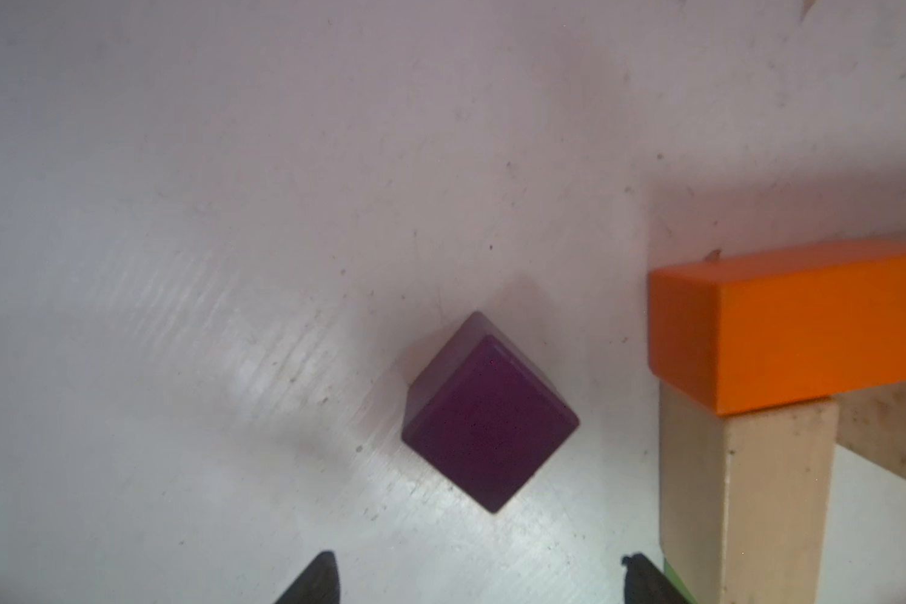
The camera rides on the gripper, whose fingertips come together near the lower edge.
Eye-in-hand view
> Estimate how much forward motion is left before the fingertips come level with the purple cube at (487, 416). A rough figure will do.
approx. 1 centimetre
